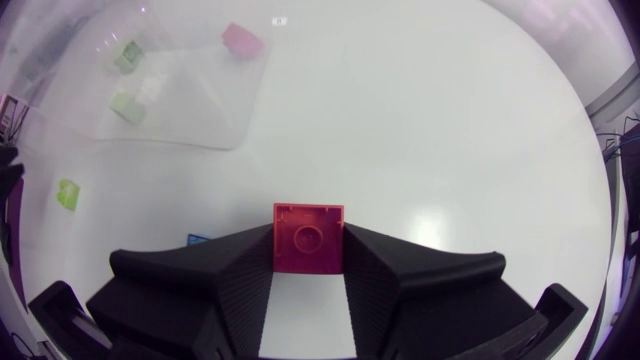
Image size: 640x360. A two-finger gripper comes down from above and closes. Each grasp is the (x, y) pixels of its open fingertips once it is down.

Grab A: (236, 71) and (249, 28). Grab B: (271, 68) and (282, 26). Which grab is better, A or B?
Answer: A

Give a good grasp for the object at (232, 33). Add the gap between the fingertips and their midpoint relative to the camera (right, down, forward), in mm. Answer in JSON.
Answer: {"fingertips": [[234, 71], [247, 28]], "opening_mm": 72, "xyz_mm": [-73, -128, 209]}

